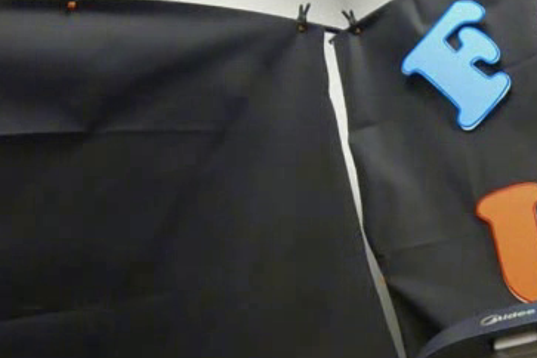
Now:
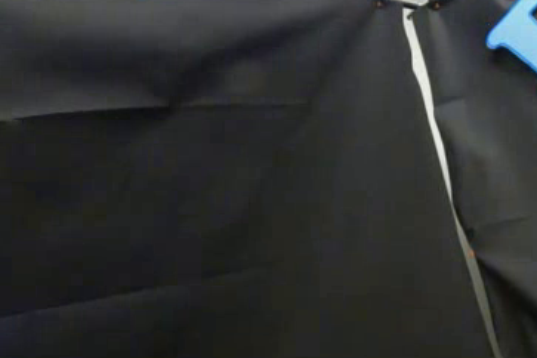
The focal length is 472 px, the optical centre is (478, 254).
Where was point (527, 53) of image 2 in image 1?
[439, 79]
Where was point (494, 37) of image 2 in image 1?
[409, 63]
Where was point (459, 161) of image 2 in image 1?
[370, 187]
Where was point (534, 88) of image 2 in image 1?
[445, 114]
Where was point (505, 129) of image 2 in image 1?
[415, 155]
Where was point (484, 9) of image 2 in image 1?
[401, 34]
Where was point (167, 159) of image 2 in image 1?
[88, 183]
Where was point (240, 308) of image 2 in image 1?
[154, 331]
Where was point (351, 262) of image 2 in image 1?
[261, 286]
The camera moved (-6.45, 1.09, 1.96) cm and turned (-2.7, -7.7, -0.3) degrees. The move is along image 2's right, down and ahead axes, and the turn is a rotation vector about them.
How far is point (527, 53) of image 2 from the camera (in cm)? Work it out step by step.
Same point in image 1: (439, 79)
Lens distortion: too large to triangulate
Depth by eye ≈ 102.2 cm
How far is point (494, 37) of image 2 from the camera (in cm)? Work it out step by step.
Same point in image 1: (409, 63)
Lens distortion: too large to triangulate
Depth by eye ≈ 106.5 cm
